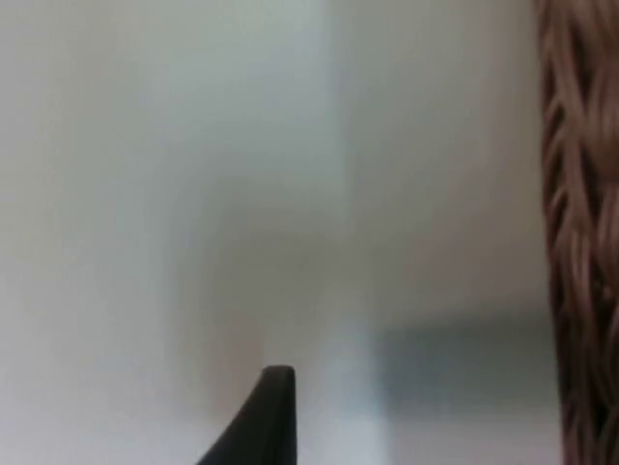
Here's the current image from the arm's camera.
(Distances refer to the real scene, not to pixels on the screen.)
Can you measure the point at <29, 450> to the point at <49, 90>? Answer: 7.3 centimetres
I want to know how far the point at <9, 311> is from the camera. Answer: 11.8 centimetres
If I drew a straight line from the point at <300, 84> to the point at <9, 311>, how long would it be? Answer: 7.5 centimetres
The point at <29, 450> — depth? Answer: 12.2 centimetres
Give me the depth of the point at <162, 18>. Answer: 12.1 centimetres
